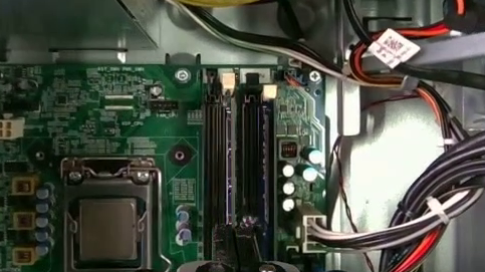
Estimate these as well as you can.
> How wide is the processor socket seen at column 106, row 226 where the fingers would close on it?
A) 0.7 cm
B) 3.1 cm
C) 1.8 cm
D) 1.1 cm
B
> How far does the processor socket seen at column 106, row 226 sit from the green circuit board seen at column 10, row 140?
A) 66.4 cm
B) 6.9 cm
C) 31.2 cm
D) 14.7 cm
B
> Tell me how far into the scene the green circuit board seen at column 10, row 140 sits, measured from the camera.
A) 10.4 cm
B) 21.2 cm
B
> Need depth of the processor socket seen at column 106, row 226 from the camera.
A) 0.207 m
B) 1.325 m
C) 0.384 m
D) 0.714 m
A
